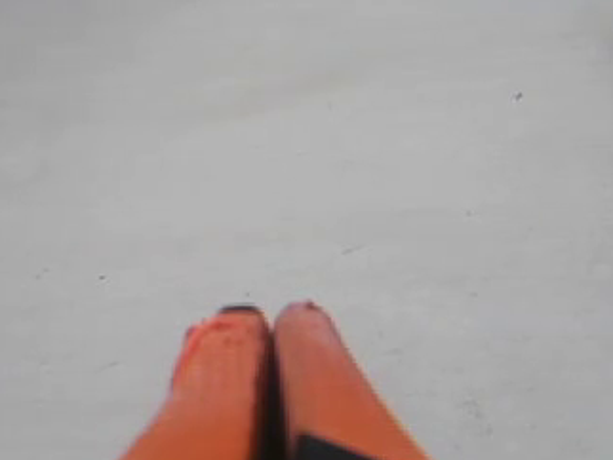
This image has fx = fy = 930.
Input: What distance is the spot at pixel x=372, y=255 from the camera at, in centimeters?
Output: The depth is 39.8 cm.
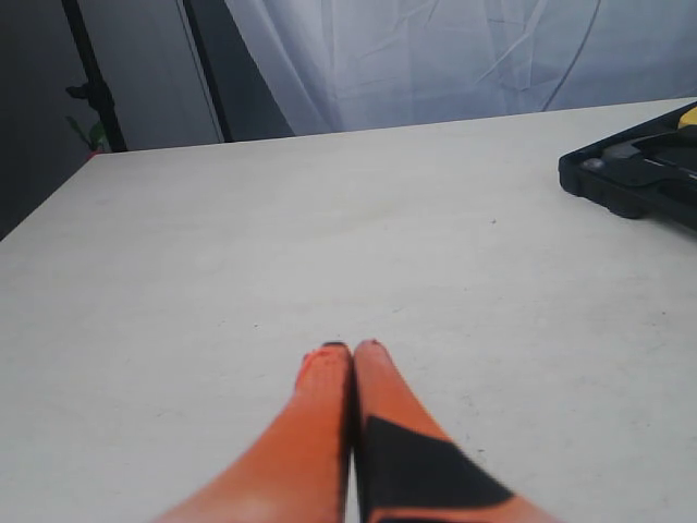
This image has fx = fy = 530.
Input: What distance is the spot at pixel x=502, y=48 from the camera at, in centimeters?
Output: The depth is 74.7 cm.
